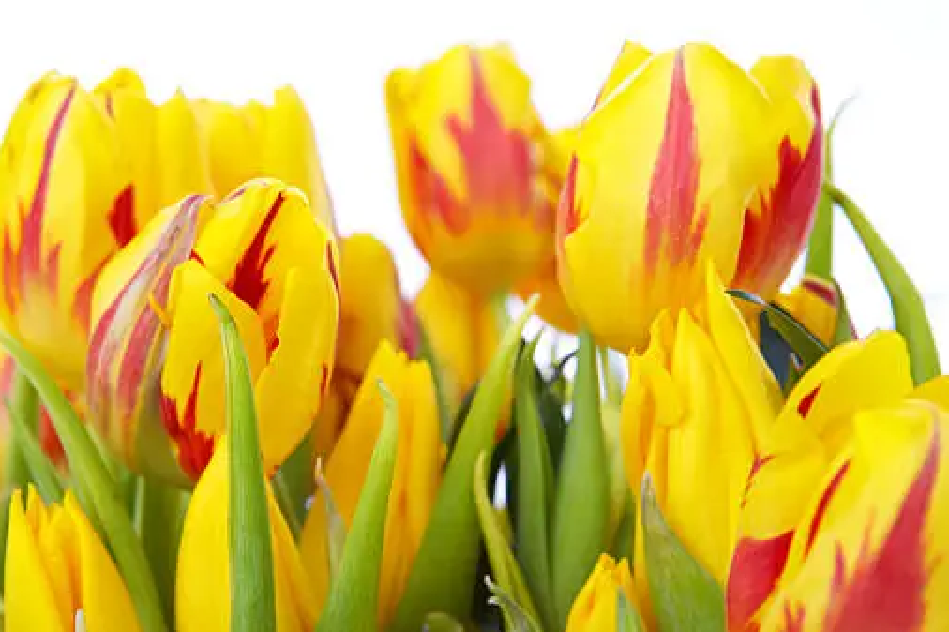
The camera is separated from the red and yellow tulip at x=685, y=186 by forty-three centimetres.
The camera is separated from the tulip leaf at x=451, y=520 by forty-five centimetres.
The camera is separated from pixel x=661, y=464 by forty-one centimetres.
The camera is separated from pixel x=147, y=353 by forty-two centimetres.
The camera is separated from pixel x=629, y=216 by forty-three centimetres.
